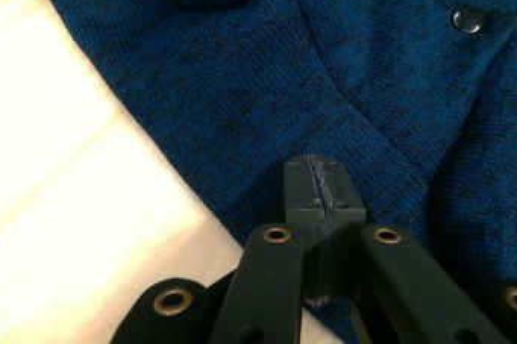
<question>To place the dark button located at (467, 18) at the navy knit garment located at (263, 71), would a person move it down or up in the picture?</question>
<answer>down</answer>
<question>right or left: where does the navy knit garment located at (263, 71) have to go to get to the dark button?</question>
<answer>right</answer>
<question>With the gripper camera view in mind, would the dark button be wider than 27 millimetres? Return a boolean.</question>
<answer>false</answer>
